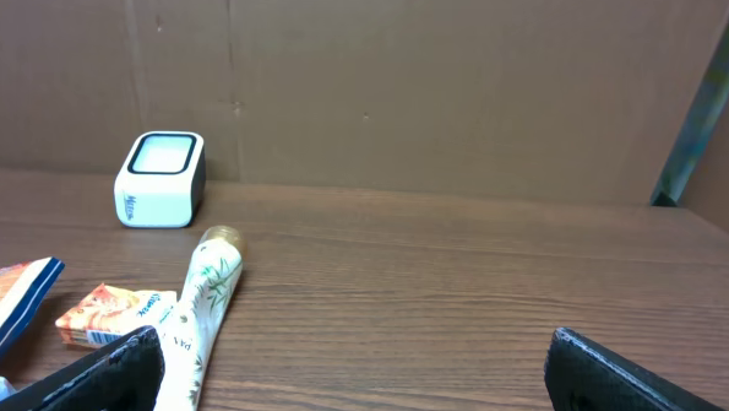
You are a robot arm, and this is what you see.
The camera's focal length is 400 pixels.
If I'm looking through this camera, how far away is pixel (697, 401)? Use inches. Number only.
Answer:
2.5
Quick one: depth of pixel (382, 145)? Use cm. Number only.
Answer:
62.5
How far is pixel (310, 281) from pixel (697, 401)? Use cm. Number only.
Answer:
37.6
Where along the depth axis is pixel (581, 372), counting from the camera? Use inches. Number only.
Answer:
3.2
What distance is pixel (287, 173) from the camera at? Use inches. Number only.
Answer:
25.2
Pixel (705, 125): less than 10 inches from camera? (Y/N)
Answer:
N.
